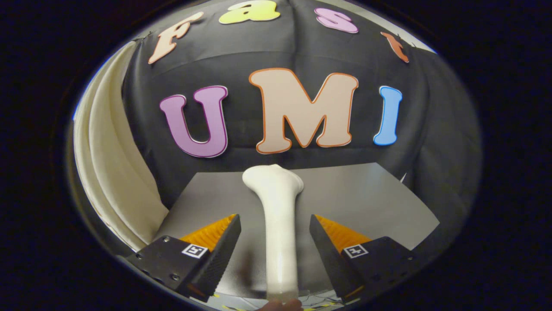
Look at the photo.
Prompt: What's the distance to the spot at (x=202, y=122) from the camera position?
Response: Estimated at 0.419m.

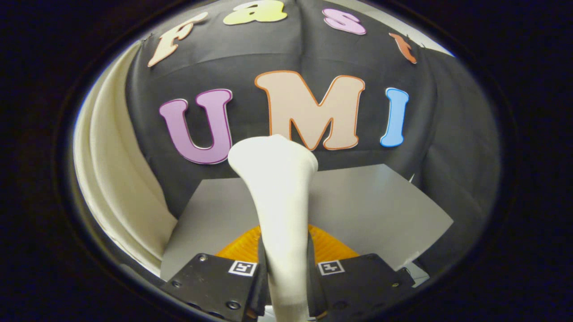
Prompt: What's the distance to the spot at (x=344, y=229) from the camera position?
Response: Estimated at 0.228m.

